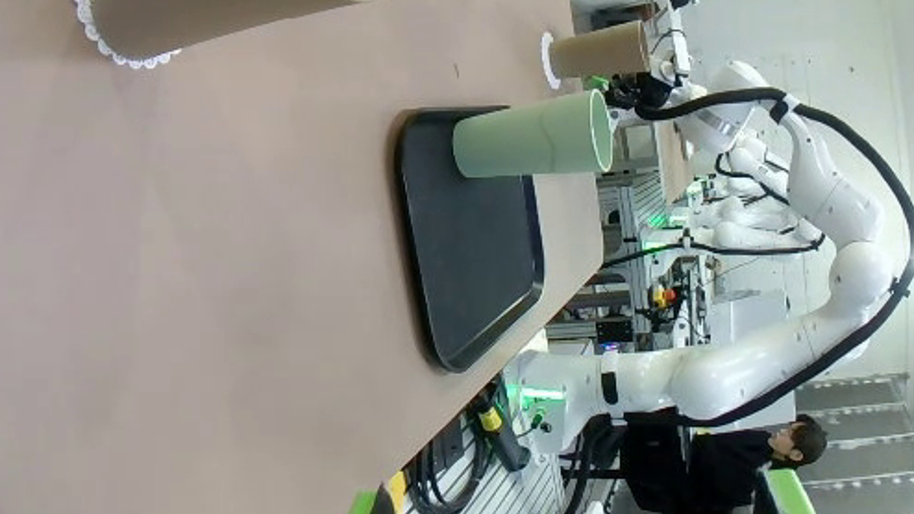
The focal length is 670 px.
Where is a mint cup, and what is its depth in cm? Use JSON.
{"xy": [561, 134], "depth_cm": 65.3}
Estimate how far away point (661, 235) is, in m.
2.781
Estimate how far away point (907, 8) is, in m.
4.576
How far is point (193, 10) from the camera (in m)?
0.274
